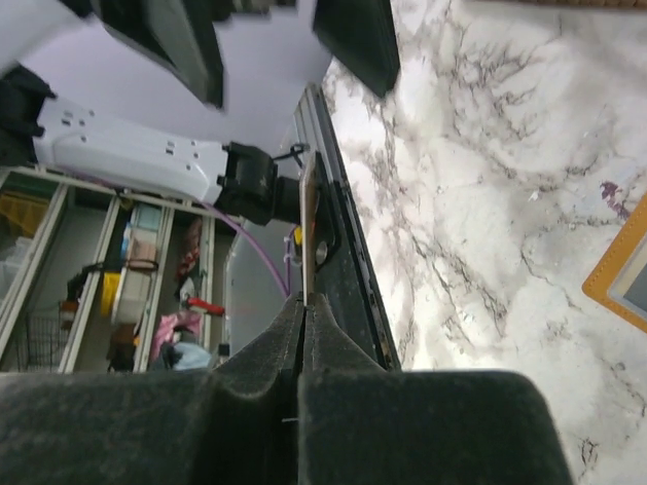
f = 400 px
- which farther the surface at (x=565, y=239) vs the surface at (x=176, y=363): surface at (x=176, y=363)
- the surface at (x=189, y=226) range from camera (m): 3.0
- nearer to lens (the surface at (x=79, y=212) / the surface at (x=91, y=294)): surface at (x=91, y=294)
- the surface at (x=479, y=217) camera distance (m): 0.3
- the surface at (x=559, y=414) distance from viewpoint (m): 0.2
